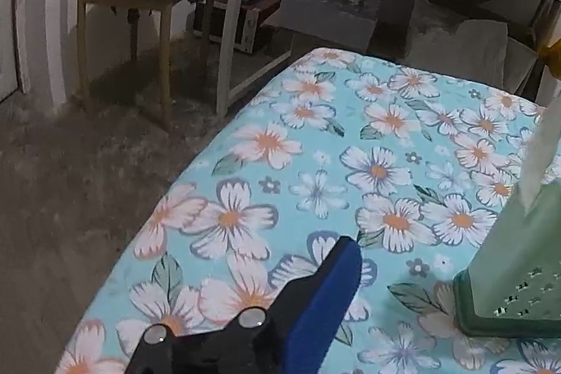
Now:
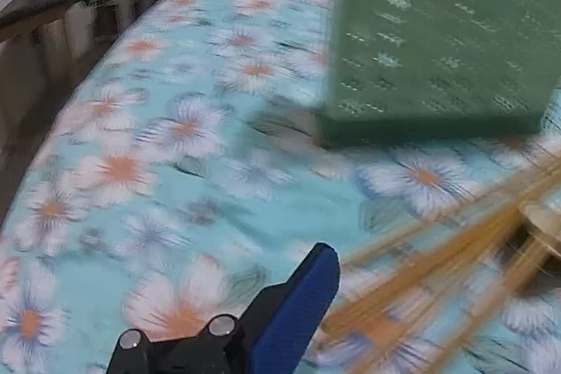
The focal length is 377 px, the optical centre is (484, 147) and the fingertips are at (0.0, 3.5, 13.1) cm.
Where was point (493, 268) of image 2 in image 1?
out of view
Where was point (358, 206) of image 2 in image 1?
out of view
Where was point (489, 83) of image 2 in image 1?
out of view
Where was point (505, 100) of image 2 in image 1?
out of view
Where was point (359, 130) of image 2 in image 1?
[498, 326]
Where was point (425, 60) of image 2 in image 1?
out of view
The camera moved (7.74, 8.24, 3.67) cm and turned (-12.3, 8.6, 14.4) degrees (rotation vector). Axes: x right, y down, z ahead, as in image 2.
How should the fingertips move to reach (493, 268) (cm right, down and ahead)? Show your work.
Same point in image 1: out of view, so can't triangulate
Estimated depth ~ 19.2 cm
Right of the camera ~ 0.4 cm
Down from the camera ~ 6.4 cm
From the fingertips = (right, down, depth) - fingertips = (0.4, 6.4, 19.2) - (0.0, 3.5, 13.1) = (0.4, 2.9, 6.1) cm
Between the fingers? no
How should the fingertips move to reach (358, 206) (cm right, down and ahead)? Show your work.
Same point in image 1: out of view, so can't triangulate
Estimated depth ~ 19.9 cm
Right of the camera ~ -7.0 cm
Down from the camera ~ 3.3 cm
From the fingertips = (right, down, depth) - fingertips = (-7.0, 3.3, 19.9) - (0.0, 3.5, 13.1) = (-7.0, -0.2, 6.8) cm
Between the fingers? no
